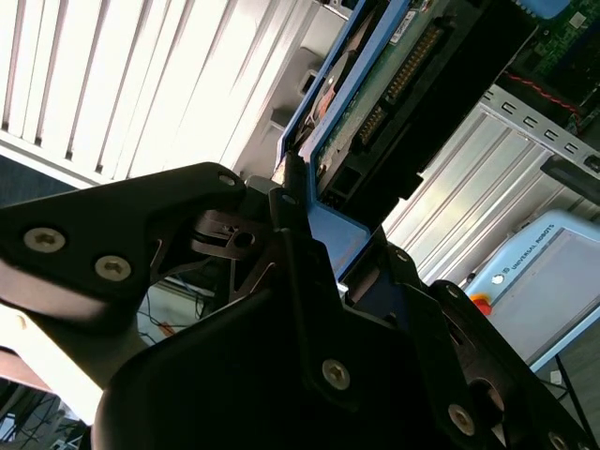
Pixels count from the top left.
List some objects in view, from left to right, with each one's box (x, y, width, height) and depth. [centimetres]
1. green circuit board: [317, 0, 131, 167], 12.8 cm
2. green circuit board: [530, 0, 70, 78], 38.8 cm

